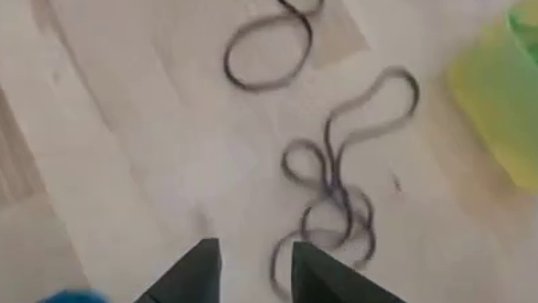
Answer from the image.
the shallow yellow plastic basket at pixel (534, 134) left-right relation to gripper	Right.
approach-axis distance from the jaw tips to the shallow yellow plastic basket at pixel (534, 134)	16.1 centimetres.
